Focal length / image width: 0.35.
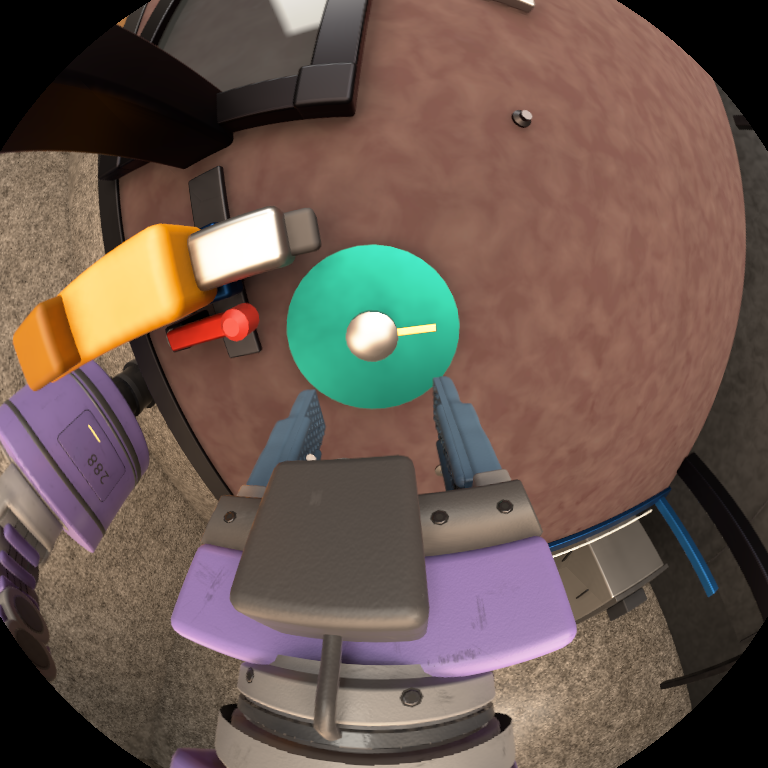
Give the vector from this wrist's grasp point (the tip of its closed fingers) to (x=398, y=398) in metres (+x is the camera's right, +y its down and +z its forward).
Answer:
(0.021, 0.005, 0.150)

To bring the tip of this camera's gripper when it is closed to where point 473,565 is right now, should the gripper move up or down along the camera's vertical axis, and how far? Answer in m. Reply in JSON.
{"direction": "down", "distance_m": 0.029}

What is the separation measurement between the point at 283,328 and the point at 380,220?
0.152m

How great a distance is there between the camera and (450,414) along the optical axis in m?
0.117

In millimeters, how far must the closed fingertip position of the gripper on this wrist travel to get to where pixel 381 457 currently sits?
103

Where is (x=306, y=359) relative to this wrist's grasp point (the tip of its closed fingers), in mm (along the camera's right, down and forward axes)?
(-79, -38, 125)

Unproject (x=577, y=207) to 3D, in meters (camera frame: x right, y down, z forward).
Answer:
(0.219, -0.200, 0.204)

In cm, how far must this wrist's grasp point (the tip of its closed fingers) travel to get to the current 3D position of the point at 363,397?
15.0

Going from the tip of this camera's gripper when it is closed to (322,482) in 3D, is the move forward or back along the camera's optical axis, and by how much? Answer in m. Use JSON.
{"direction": "back", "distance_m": 0.108}

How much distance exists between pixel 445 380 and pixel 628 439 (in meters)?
0.528

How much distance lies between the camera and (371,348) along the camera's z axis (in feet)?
0.863

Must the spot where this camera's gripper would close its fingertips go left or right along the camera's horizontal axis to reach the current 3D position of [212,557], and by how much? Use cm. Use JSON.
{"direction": "left", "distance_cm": 4.2}

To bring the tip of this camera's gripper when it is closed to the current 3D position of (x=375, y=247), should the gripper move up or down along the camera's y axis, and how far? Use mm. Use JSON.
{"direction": "up", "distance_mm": 138}

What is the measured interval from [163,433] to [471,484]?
2.134m

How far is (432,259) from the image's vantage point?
0.804 feet

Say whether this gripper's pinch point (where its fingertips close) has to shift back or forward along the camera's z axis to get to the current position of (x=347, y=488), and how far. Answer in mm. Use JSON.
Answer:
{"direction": "back", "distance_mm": 110}

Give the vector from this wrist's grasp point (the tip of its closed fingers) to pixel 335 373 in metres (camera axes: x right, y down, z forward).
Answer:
(-0.048, -0.023, 0.134)

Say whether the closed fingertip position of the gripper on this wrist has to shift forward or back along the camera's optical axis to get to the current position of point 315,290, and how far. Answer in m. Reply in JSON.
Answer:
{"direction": "forward", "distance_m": 0.090}

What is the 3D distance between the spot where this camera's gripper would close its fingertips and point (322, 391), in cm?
15.8

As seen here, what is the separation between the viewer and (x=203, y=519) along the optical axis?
6.505 feet
